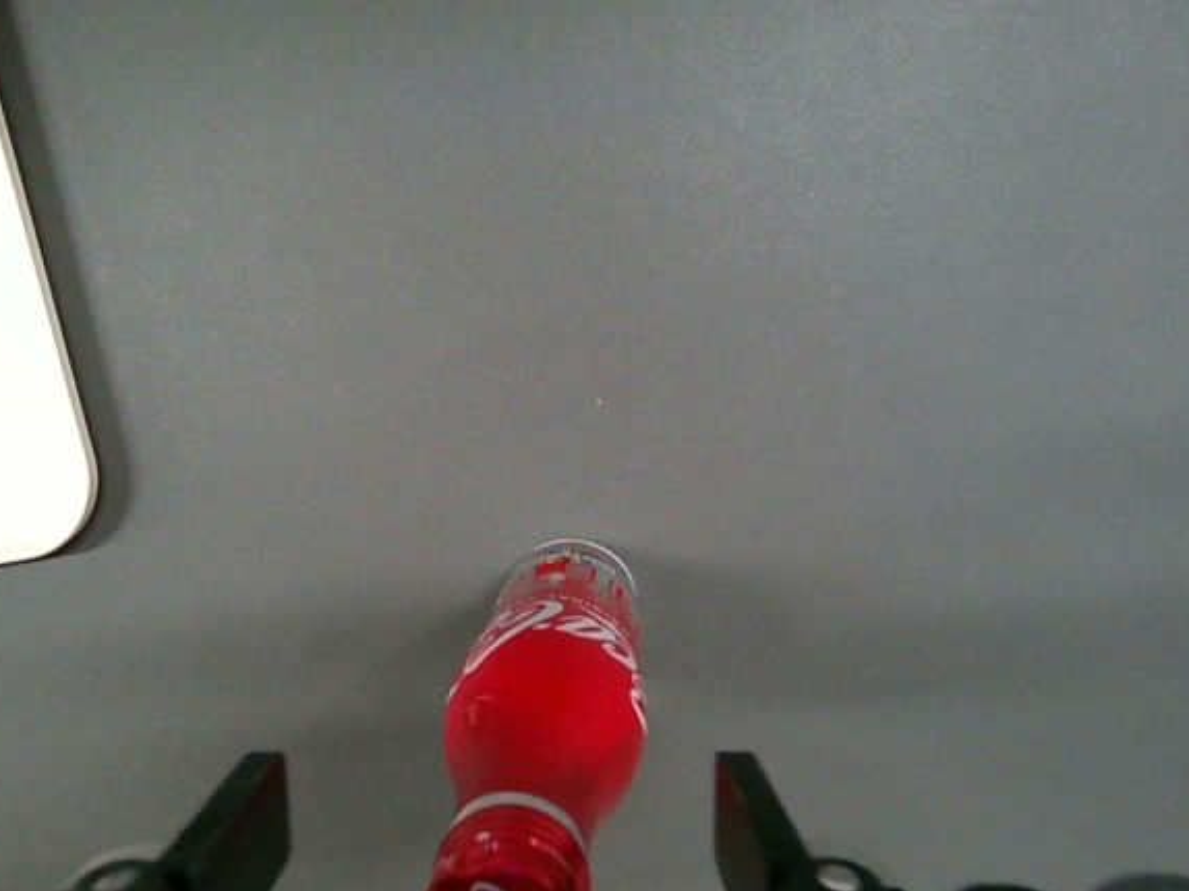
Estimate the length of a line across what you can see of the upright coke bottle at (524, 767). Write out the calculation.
True span: about 4.3 cm
Edges: (445, 759), (633, 779)
Span in the image = sqrt((633 - 445)^2 + (779 - 759)^2) = 189 px
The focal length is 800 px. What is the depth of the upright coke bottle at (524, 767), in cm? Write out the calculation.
Distance = focal length * true span / span in the image = 800 * 4.3 / 189 = 18.2 cm
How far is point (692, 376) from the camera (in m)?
0.29
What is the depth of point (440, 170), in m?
0.28
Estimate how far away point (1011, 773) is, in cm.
30.5
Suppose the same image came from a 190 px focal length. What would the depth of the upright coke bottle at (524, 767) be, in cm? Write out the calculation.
Distance = focal length * true span / span in the image = 190 * 4.3 / 189 = 4.3 cm
